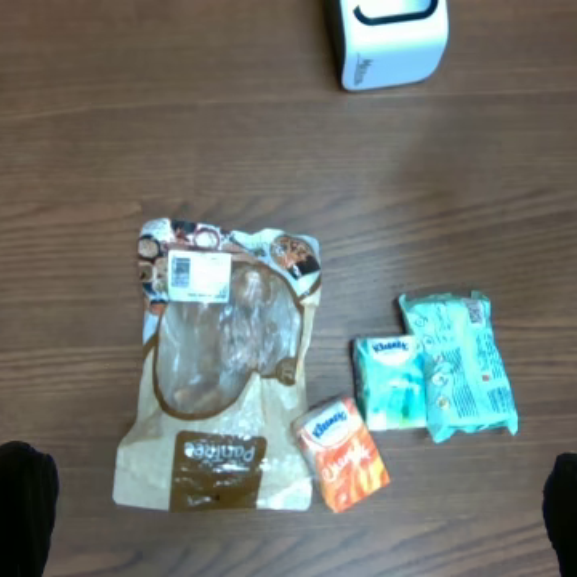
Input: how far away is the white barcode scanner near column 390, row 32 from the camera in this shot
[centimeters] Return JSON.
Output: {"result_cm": 42.0}
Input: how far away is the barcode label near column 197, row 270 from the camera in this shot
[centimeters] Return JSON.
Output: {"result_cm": 41.0}
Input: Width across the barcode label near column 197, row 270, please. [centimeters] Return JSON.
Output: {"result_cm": 4.7}
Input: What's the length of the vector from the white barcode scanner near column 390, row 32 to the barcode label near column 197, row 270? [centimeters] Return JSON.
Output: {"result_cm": 24.6}
